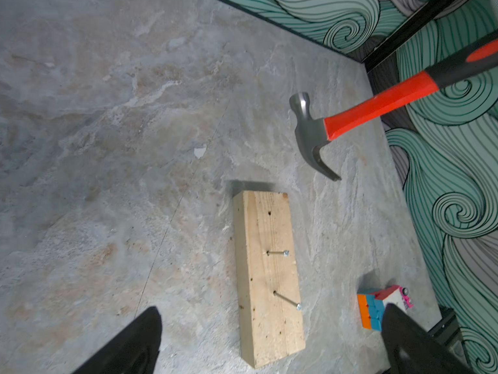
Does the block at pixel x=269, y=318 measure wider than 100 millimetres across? no
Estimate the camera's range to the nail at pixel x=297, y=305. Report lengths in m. Roughly 0.24 metres from the viewpoint.
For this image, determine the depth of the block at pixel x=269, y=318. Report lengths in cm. Around 27 centimetres.
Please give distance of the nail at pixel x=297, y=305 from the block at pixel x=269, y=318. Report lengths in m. Somewhere around 0.05 metres.
